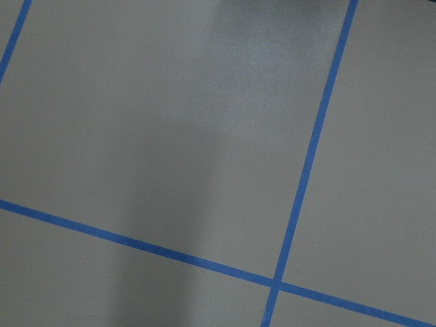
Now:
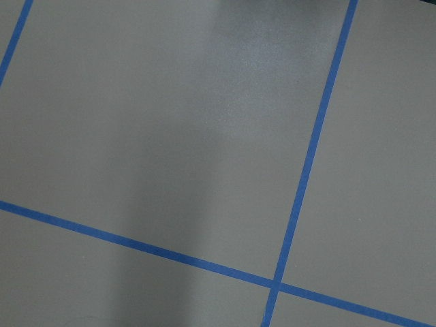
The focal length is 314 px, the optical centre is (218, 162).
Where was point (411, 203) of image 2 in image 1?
[411, 202]
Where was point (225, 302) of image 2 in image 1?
[225, 301]
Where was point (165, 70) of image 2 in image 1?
[165, 68]
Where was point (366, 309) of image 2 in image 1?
[366, 308]
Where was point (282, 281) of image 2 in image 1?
[282, 280]
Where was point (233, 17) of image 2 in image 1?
[233, 15]
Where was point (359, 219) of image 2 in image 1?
[359, 218]
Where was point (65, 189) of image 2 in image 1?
[64, 187]
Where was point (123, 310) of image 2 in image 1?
[123, 309]
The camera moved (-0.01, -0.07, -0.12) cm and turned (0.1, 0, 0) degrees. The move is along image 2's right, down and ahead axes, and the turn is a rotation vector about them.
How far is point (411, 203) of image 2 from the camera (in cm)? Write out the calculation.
Same point in image 1: (411, 202)
Lens distortion: small
Without the rotation = (411, 202) rotated by (-0.1, 0, 0) degrees = (411, 203)
Shift in x = 411 - 411 = 0 px, too small to triangulate
Estimated depth ≈ 39.5 cm
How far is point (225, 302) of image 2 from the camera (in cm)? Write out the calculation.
Same point in image 1: (225, 301)
Lens distortion: small
Without the rotation = (225, 301) rotated by (-0.1, 0, 0) degrees = (225, 302)
Shift in x = 225 - 225 = 0 px, too small to triangulate
Estimated depth ≈ 37.8 cm
